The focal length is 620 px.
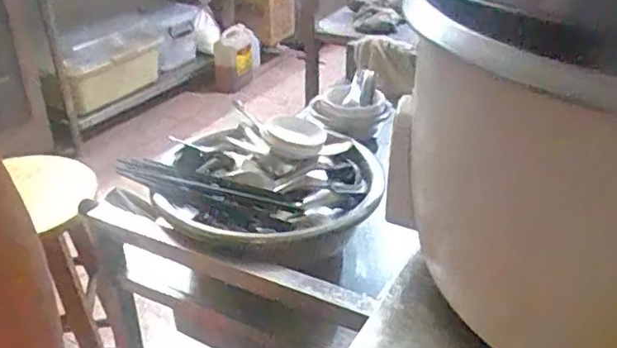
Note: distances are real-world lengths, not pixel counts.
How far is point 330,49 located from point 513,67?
1.36 meters

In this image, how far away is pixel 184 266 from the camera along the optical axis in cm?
77.9

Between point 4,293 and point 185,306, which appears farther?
point 185,306

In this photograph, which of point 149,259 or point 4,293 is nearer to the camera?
point 4,293

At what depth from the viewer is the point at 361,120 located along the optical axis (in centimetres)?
116.4

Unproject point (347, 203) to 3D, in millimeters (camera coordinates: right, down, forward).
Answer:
(52, 40, 823)

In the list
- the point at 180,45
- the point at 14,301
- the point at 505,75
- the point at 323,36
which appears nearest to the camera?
the point at 14,301

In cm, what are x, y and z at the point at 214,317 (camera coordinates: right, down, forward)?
(-12.0, 18.2, 78.3)

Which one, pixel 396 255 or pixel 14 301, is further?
pixel 396 255

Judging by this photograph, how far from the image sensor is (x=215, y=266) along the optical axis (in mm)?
745

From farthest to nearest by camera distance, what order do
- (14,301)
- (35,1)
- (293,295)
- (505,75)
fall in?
(35,1) > (293,295) > (505,75) > (14,301)

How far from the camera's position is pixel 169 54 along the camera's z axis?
284.0cm

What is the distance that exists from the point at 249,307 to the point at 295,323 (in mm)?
64

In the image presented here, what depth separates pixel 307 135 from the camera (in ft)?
3.06

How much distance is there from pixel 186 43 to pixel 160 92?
0.26 m

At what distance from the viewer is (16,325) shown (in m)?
0.34

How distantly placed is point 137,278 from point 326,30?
1.09m

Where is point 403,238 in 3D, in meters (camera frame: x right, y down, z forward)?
(0.142, 0.096, 0.923)

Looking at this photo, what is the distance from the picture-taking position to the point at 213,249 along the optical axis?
2.457ft

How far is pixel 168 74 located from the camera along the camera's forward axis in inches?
110.55

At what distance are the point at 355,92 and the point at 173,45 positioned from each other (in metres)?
1.81

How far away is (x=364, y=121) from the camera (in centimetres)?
116.4

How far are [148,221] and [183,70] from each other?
211.9 centimetres
